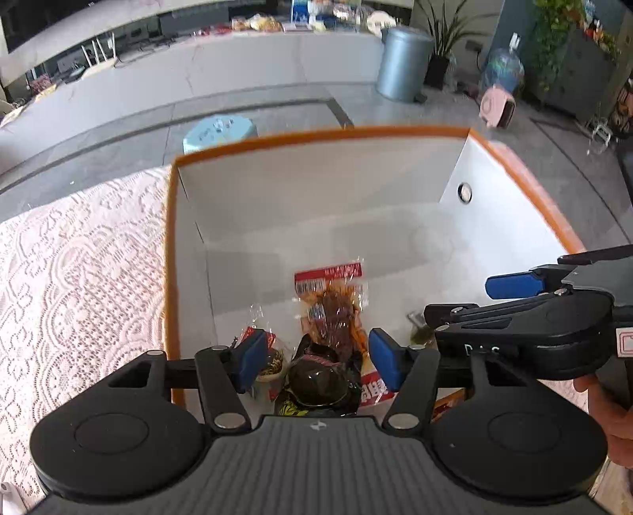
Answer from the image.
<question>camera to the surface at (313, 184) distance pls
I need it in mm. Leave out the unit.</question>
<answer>268</answer>
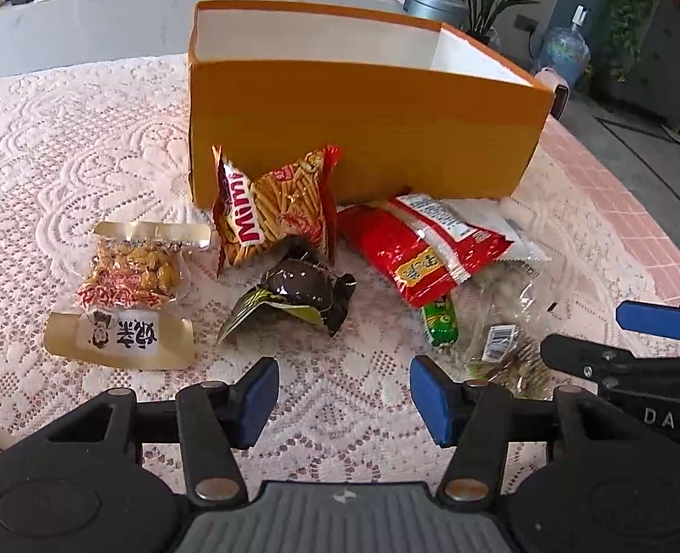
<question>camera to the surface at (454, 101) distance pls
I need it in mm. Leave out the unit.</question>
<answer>285</answer>
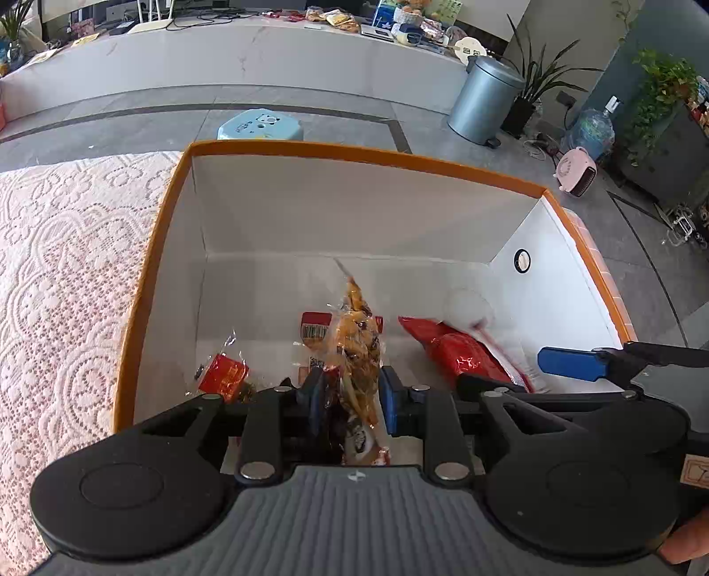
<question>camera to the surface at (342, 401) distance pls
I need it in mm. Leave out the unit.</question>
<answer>129</answer>
